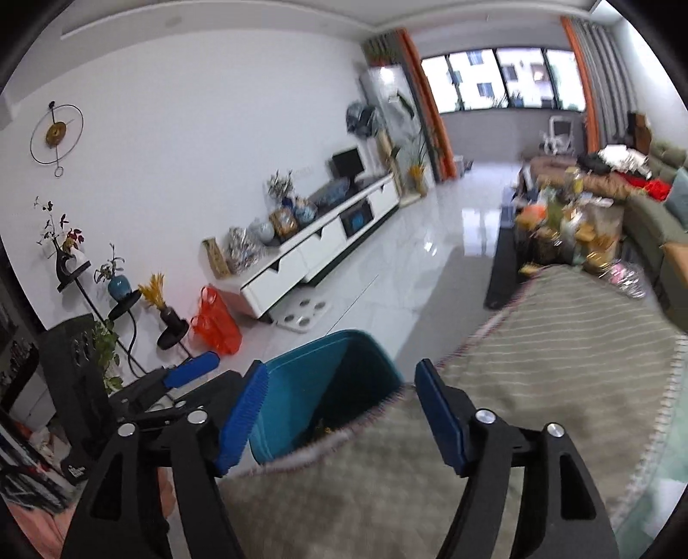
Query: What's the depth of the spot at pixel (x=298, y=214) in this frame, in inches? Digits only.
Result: 73
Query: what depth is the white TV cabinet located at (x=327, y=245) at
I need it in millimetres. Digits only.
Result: 1902
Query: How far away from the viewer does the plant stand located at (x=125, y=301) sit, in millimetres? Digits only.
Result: 990
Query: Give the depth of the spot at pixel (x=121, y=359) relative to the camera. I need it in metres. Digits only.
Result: 1.07
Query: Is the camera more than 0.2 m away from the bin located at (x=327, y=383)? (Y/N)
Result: Y
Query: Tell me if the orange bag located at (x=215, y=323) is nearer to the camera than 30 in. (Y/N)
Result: N
